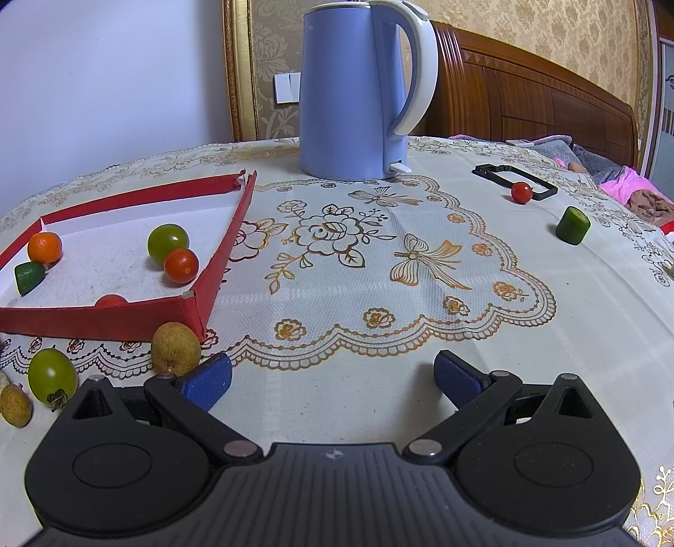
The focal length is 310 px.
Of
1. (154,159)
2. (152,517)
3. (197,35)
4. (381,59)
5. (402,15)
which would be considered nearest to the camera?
(152,517)

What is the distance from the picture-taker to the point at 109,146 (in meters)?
0.727

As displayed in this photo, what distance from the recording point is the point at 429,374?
0.149 m

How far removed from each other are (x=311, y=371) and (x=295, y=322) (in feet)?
0.123

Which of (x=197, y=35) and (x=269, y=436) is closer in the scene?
(x=269, y=436)

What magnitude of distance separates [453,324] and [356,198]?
191mm

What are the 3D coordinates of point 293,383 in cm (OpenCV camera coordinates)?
(-2.0, 5.0, 14.8)

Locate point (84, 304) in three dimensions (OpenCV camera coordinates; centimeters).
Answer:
(-19.9, 1.8, 19.2)

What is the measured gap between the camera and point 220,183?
292 millimetres

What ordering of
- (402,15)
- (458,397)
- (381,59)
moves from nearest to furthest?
(458,397) → (402,15) → (381,59)

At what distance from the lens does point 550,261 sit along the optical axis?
22.6 centimetres

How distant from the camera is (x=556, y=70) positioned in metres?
0.877

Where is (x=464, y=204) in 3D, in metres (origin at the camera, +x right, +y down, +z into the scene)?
(0.138, -0.082, 0.310)

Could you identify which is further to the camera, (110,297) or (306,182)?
(306,182)

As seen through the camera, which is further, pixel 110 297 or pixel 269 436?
pixel 110 297

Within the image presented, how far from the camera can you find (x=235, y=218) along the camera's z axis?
0.215 metres

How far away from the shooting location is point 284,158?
0.453 m

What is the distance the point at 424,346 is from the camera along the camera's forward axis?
164 millimetres

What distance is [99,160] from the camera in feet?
2.412

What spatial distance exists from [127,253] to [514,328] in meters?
0.316

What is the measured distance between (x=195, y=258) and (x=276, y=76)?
2.436 feet

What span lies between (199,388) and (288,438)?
1.95 inches

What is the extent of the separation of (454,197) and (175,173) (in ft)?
1.351
